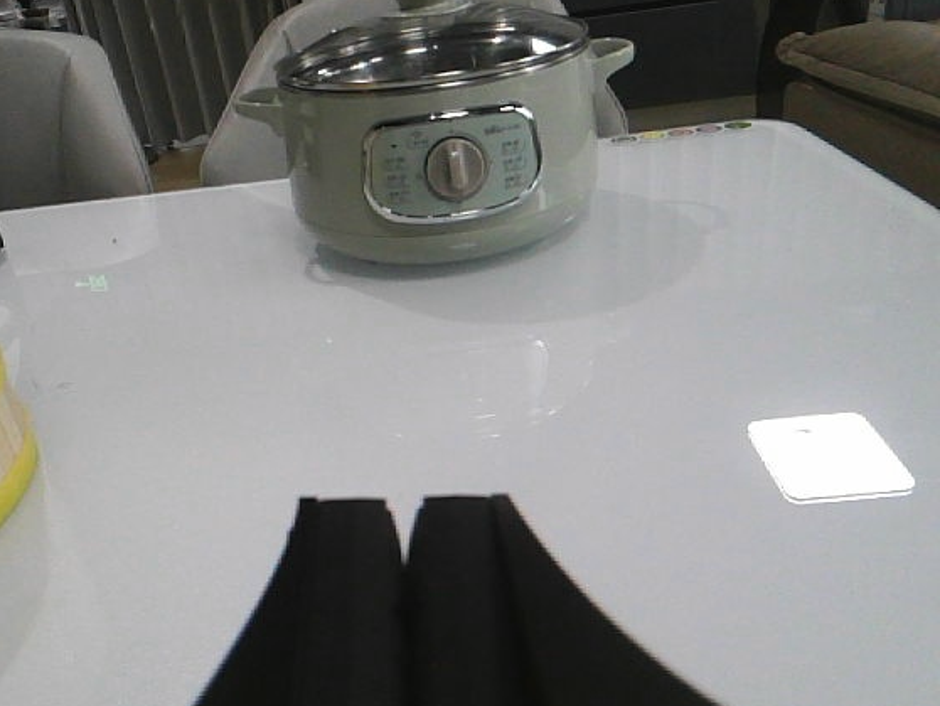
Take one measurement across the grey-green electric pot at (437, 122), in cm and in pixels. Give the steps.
Real span ≈ 25.7 cm
Edge pixels: (279, 62), (592, 190)
Apparent span = √((592 - 279)² + (190 - 62)²) = 338 px
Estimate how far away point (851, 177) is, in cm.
67.2
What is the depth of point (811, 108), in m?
1.483
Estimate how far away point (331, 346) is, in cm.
52.7
